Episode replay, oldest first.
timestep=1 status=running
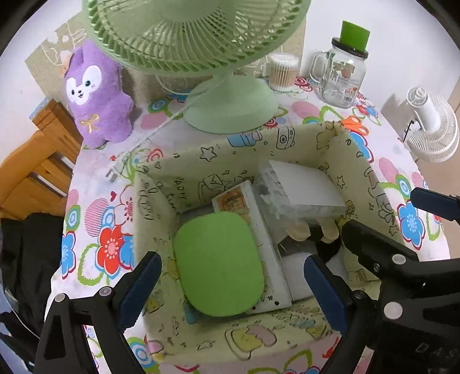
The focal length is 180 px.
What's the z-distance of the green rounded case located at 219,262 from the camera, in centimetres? 14.3
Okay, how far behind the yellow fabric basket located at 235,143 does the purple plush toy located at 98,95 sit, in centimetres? 7.9
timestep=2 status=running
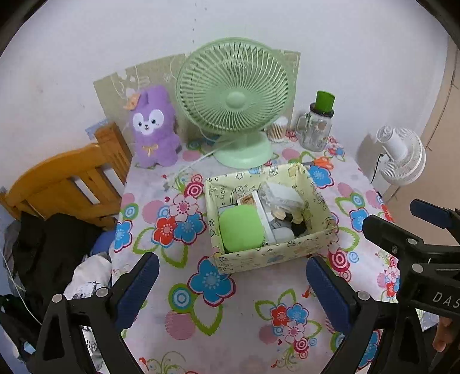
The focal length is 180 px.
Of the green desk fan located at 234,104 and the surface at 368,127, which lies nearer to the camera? green desk fan located at 234,104
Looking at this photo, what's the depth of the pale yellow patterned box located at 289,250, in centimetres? 25.3
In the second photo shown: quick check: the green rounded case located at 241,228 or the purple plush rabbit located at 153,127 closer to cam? green rounded case
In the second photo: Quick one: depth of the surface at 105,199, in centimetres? 62.8
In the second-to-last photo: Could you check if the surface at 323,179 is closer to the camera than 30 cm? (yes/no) yes
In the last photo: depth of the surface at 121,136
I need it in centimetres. 49.1
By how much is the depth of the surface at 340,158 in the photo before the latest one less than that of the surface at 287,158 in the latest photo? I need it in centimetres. 35.1
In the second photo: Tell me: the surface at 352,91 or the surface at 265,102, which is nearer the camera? surface at 265,102
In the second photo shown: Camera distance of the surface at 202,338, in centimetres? 22.8
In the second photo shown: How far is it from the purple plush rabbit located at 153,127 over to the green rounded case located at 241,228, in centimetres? 33.2
